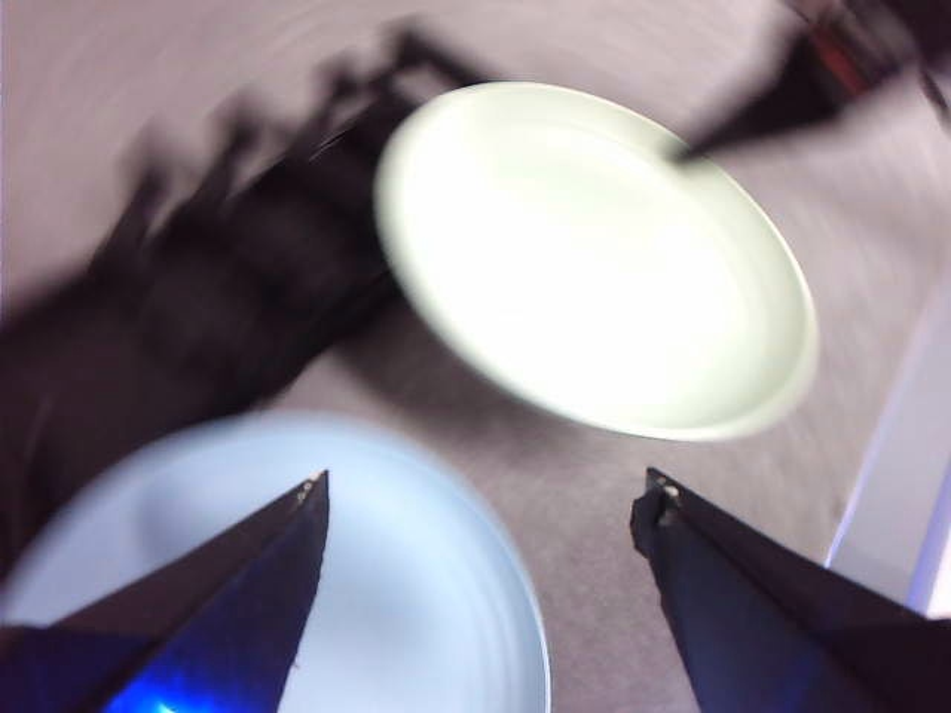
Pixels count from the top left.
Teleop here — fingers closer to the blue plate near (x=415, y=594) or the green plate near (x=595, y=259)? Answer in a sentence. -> The blue plate is nearest.
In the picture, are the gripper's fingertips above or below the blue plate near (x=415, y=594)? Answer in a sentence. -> In the picture, the gripper's fingertips are above the blue plate near (x=415, y=594).
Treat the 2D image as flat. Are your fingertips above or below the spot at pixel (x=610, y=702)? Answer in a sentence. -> The fingertips appear above the spot at pixel (x=610, y=702) in the 2D image.
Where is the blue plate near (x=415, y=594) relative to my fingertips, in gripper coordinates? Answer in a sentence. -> Go 3.1 cm left, 13.0 cm down and 12.7 cm forward.
